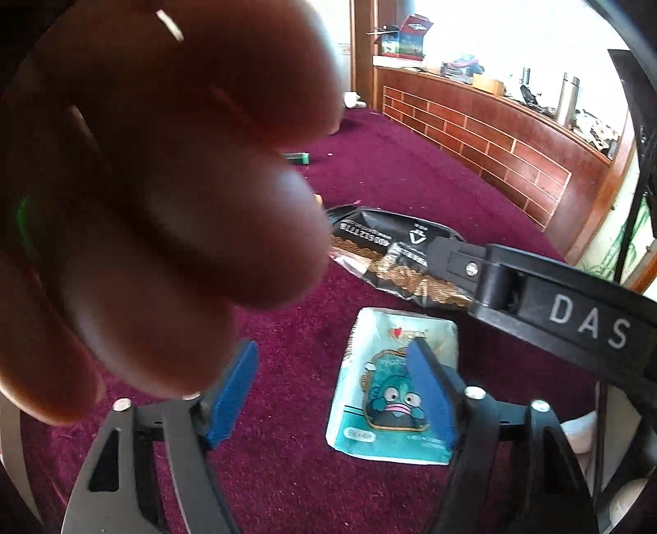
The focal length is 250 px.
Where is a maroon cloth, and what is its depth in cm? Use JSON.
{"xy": [281, 479], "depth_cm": 8.9}
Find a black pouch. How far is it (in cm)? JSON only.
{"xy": [382, 247], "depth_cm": 15.5}
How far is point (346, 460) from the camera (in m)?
0.096
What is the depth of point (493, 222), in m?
0.203
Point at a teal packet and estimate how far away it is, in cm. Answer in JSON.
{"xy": [377, 420], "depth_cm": 9.3}
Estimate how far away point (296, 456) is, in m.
0.097
